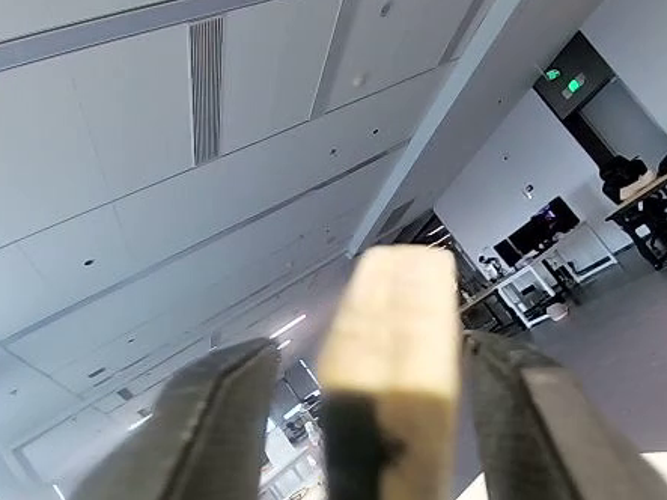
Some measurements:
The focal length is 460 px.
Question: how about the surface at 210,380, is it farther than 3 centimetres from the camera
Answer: Yep.

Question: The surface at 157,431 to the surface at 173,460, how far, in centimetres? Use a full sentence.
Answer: In the real scene, the surface at 157,431 and the surface at 173,460 are separated by 0.8 centimetres, point to point.

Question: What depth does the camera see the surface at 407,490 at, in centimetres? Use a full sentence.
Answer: The surface at 407,490 has a depth from the camera of 7.0 centimetres.

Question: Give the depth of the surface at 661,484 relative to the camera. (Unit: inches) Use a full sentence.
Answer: From where the picture was taken, the surface at 661,484 is about 2.2 inches away.

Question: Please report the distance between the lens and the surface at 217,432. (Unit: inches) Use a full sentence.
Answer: The z-distance from the camera to the surface at 217,432 is 2.6 inches.

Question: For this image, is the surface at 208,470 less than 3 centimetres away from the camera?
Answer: Nope.

